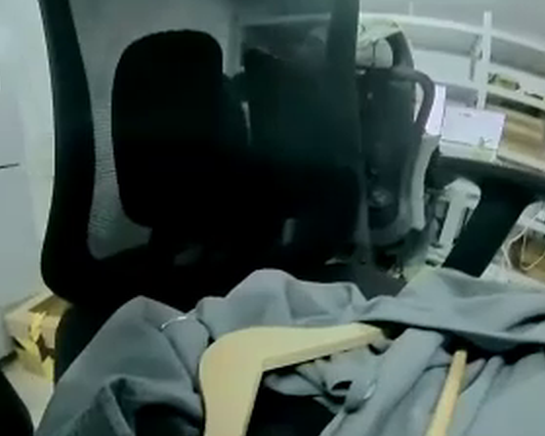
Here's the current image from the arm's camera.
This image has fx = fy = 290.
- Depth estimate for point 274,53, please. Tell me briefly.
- 41.6 centimeters, roughly.
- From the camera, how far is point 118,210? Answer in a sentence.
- I'd estimate 30.1 centimeters.
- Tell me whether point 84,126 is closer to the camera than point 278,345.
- no
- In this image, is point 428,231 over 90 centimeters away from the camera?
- yes
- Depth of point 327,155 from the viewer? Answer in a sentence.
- The depth is 47.2 centimeters.
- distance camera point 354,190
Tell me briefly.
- About 51.5 centimeters.
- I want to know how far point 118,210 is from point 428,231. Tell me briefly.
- approx 133.9 centimeters
